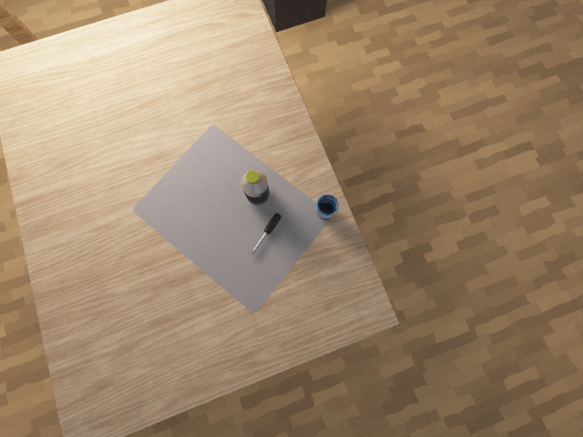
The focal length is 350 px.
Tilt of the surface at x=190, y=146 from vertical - 88°
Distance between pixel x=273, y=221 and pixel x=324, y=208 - 14.1 cm
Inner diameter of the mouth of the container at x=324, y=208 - 5.0 cm
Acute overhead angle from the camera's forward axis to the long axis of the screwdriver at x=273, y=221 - 33°
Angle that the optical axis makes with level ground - 77°
